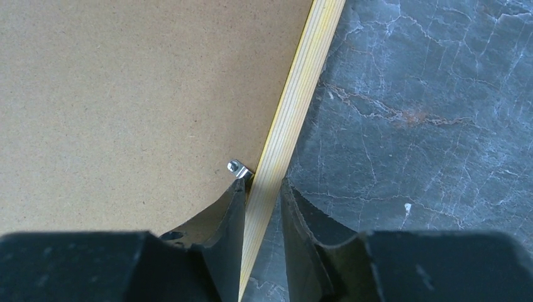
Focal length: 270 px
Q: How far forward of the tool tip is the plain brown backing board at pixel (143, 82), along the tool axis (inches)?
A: 1.9 inches more.
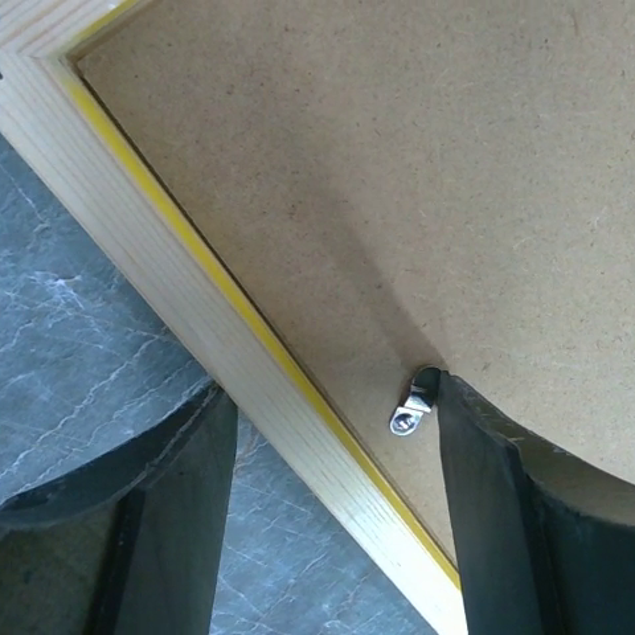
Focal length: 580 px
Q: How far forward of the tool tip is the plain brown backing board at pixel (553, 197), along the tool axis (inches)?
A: 1.0 inches more.
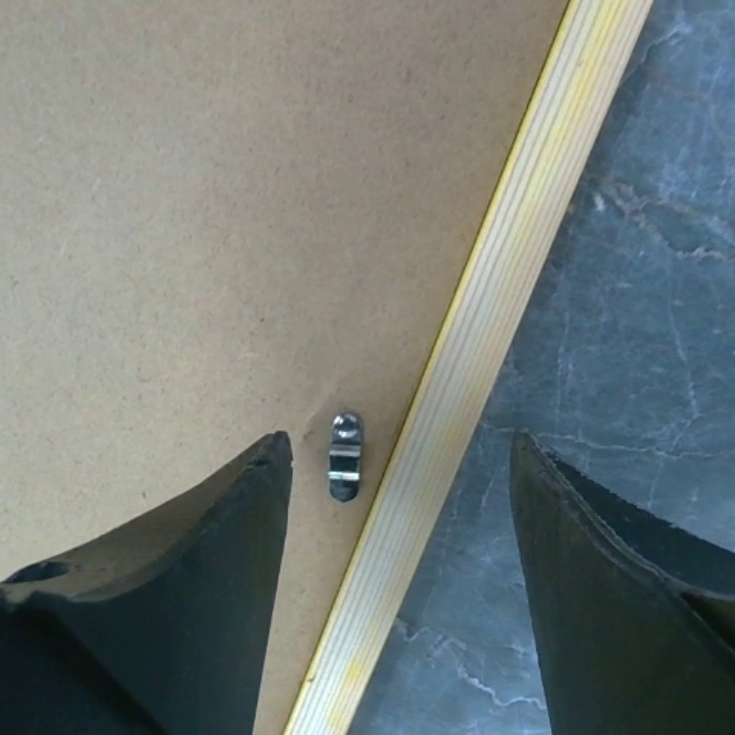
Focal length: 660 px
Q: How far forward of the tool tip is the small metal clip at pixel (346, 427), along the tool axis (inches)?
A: 0.4 inches more.
